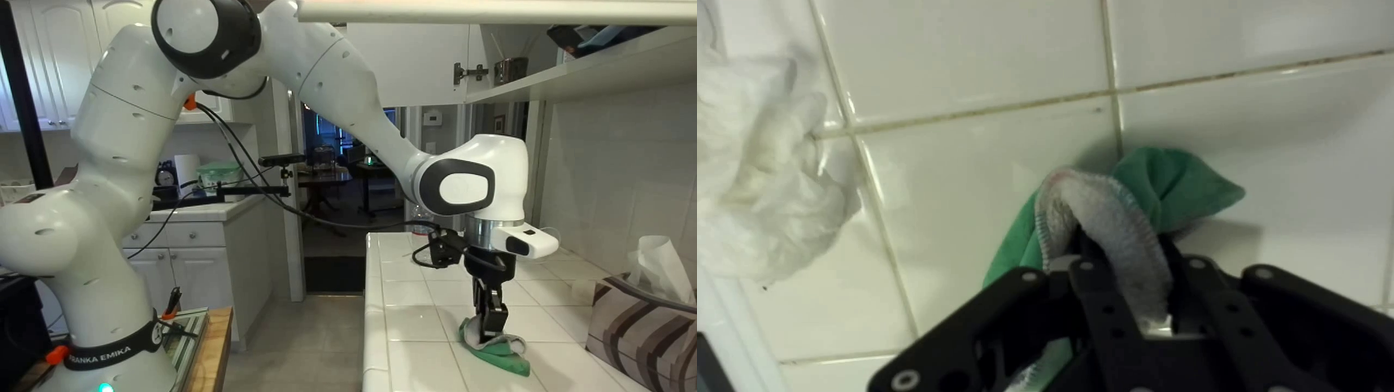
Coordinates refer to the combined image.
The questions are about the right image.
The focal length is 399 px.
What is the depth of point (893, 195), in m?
0.180
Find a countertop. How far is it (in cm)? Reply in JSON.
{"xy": [958, 71], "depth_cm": 16.0}
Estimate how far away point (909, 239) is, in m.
0.187
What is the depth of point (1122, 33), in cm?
15.1
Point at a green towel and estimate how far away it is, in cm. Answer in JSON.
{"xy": [1176, 188], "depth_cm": 15.5}
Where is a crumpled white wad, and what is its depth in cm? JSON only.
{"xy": [768, 180], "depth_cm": 15.9}
